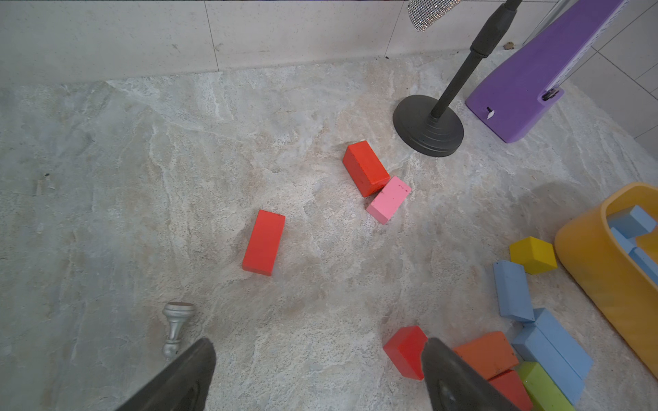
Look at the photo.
<question>Of the orange brick at column 487, row 353 and the lime green brick at column 547, row 397, which is nearer to your fingertips?</question>
<answer>The orange brick.</answer>
<question>What lateral offset separates the red brick at column 268, row 227 from the gripper's fingertips?</question>
<answer>Left 5.3 centimeters.</answer>
<question>Could you estimate how far the yellow cube is from the fingertips of the gripper?</question>
<answer>29.0 centimeters.</answer>
<question>Does the TCP fall short of the red brick at column 268, row 227 after 7 centimeters along its heading?</question>
<answer>Yes.</answer>
